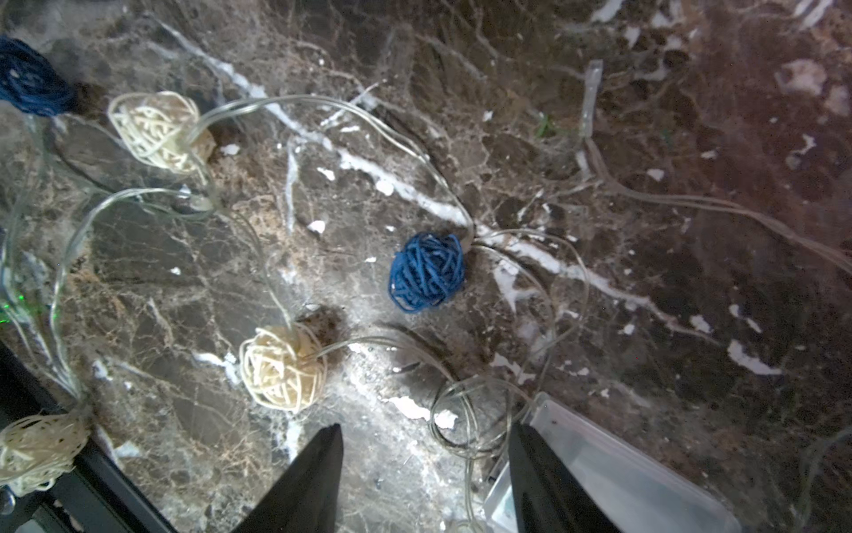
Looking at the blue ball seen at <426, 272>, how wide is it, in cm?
2.9 centimeters

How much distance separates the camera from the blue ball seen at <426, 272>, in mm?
110 millimeters

